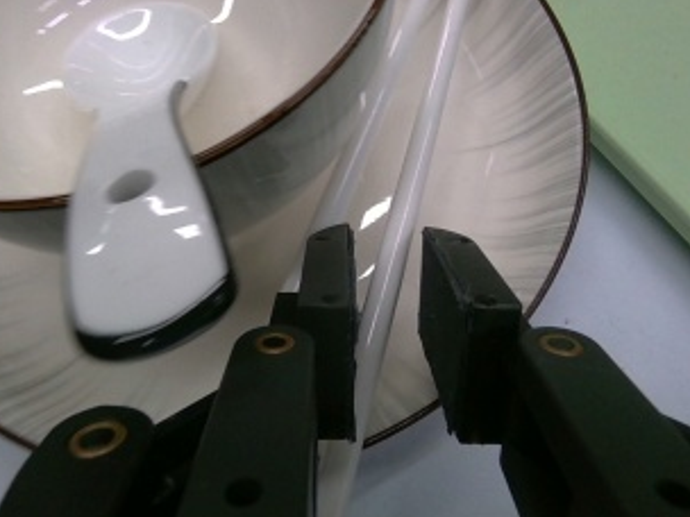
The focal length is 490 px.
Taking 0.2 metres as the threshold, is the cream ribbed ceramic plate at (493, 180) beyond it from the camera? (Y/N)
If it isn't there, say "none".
N.
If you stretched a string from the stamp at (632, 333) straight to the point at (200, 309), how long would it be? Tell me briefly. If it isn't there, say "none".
none
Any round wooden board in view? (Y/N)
N.
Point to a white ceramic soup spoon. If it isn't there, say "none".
(137, 216)
